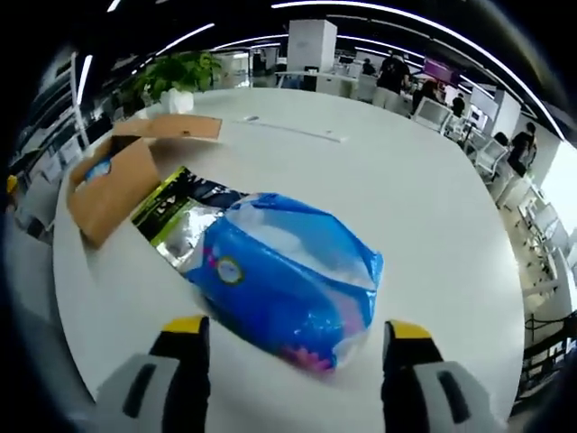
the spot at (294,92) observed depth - 75.3cm
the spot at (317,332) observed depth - 9.5cm
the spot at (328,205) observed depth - 22.5cm
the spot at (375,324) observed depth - 13.7cm
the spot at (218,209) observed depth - 20.7cm
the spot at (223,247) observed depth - 11.1cm
